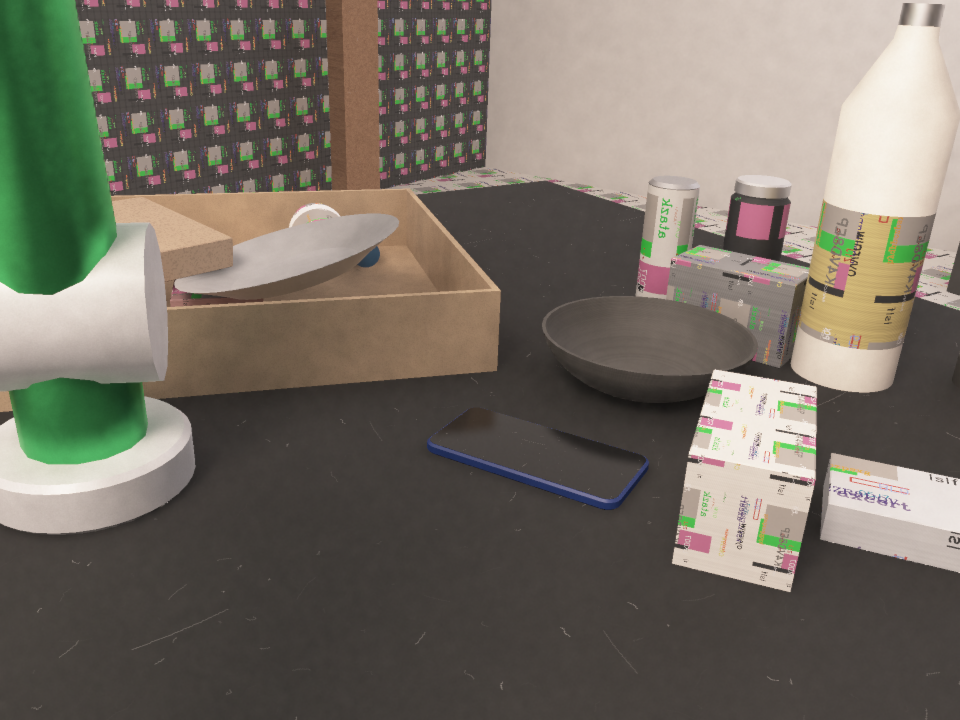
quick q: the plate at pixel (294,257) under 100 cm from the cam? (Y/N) Y
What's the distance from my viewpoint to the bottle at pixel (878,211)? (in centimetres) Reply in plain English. Maybe 67.7 cm.
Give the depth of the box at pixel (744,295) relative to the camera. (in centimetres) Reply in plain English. Estimated at 77.6 cm.
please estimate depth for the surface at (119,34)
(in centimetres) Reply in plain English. Roughly 293.1 cm from the viewpoint.
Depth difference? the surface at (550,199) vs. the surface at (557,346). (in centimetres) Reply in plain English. By about 69.4 cm.
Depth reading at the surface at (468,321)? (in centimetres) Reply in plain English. The depth is 72.5 cm.
